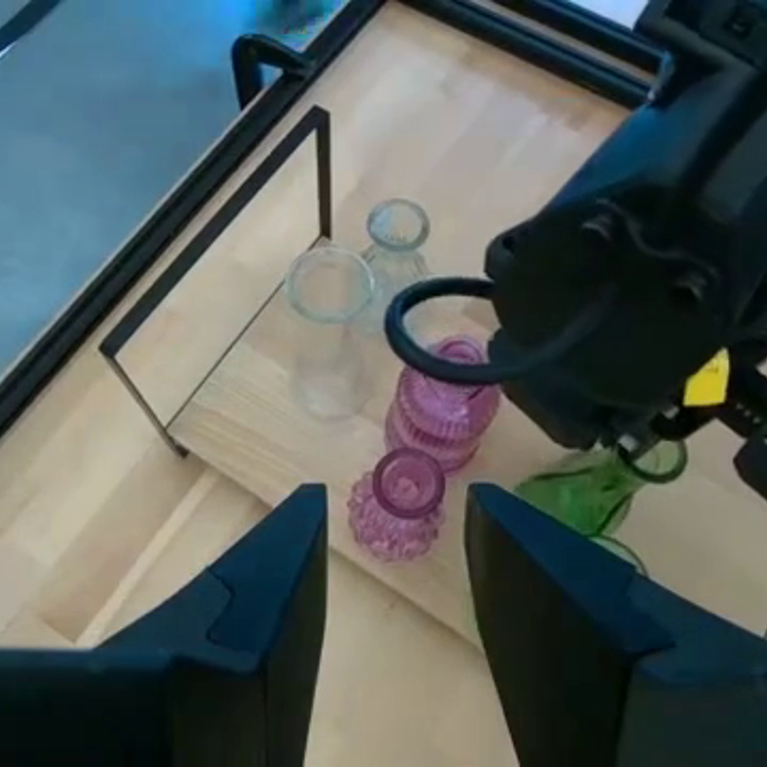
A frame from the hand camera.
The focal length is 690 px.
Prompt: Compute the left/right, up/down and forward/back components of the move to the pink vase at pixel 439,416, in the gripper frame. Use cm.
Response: 5.1 centimeters right, 9.1 centimeters down, 26.4 centimeters forward

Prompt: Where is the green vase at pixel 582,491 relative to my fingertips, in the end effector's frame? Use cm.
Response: 12.8 centimeters right, 12.7 centimeters down, 24.2 centimeters forward

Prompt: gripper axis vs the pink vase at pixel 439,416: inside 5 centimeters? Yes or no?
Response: No

